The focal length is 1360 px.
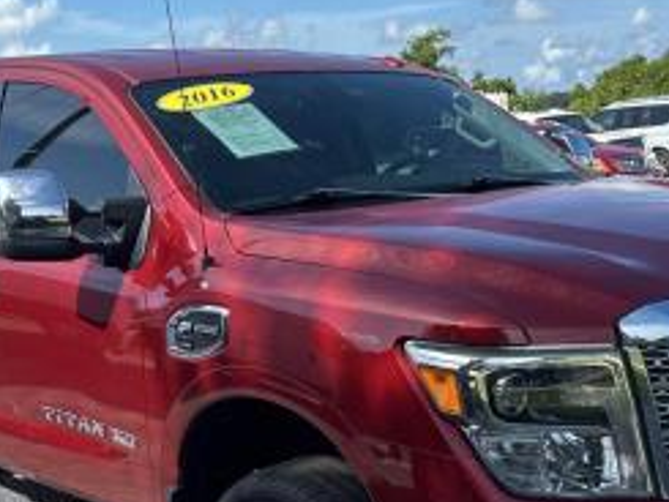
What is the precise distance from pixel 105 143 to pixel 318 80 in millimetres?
822

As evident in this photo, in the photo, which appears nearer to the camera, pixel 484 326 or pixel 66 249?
pixel 484 326

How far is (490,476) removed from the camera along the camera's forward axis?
2952 millimetres

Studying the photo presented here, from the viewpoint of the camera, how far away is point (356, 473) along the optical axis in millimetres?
3204

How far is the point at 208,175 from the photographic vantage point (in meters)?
4.02

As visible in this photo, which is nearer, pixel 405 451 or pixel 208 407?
pixel 405 451

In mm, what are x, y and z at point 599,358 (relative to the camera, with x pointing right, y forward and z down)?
(579, 2942, 235)

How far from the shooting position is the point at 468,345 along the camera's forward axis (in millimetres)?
2987

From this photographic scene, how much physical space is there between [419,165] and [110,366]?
1181 millimetres

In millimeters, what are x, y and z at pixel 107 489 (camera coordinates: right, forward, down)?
(-698, 4247, 740)

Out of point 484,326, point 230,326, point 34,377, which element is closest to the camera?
point 484,326

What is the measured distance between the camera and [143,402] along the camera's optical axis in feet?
12.9

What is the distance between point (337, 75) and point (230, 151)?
2.77 feet

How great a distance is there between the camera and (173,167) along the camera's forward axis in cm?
403

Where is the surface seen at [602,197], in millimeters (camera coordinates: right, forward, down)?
(788, 3980, -157)

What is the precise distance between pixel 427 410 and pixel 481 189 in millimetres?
1385

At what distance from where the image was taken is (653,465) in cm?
294

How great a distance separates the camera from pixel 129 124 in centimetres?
423

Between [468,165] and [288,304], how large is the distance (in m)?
1.33

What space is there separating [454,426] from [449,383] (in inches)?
3.8

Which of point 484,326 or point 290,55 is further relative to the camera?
point 290,55

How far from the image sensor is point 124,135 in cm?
423

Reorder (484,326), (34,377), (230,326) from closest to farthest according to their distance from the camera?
1. (484,326)
2. (230,326)
3. (34,377)
